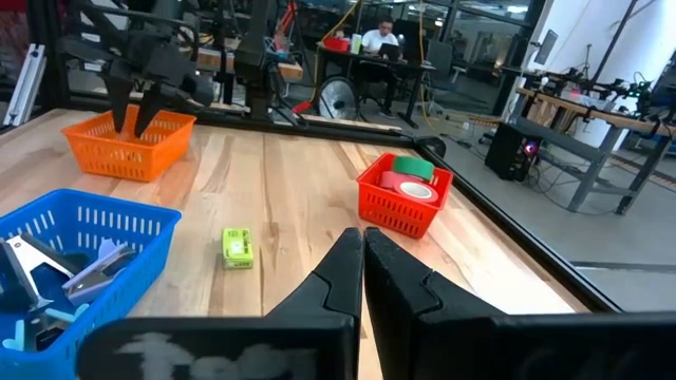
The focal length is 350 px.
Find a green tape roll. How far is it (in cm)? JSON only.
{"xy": [409, 165], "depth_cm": 52.8}
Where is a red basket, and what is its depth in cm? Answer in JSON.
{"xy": [393, 211], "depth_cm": 45.7}
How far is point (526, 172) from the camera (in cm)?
317.6
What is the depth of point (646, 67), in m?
3.27
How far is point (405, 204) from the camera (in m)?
0.45
